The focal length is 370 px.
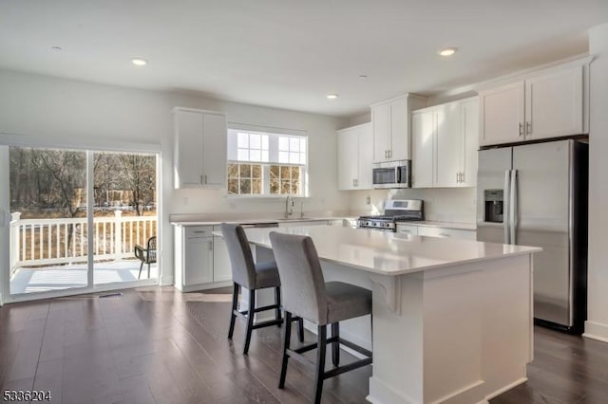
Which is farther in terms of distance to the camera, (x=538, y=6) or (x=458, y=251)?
(x=538, y=6)

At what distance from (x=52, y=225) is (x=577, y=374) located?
532 cm

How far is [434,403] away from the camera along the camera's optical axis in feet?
6.31

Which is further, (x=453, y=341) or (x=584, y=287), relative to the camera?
(x=584, y=287)

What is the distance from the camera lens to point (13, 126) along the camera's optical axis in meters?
4.16

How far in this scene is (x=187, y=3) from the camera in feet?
8.66

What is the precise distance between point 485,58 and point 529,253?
227 cm

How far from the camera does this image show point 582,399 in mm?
2154

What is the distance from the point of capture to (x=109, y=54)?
360cm

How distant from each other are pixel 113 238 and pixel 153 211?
594 millimetres

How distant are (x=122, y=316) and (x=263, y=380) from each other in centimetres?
200

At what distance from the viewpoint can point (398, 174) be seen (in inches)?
204

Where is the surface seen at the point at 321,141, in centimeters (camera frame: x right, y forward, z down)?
(30, 640, -104)

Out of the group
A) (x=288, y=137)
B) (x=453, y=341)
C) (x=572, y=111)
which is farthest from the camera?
(x=288, y=137)

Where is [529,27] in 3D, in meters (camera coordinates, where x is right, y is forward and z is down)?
(1.83, 3.01, -1.42)

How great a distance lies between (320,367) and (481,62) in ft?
11.2

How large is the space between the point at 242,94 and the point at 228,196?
1.49m

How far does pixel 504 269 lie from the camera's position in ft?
7.38

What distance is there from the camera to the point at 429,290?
189cm

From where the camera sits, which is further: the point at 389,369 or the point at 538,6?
the point at 538,6

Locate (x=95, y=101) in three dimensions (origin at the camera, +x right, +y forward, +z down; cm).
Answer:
(-256, 455, -123)

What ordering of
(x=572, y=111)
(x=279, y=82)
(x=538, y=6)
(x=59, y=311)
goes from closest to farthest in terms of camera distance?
1. (x=538, y=6)
2. (x=572, y=111)
3. (x=59, y=311)
4. (x=279, y=82)

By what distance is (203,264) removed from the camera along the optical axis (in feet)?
15.7
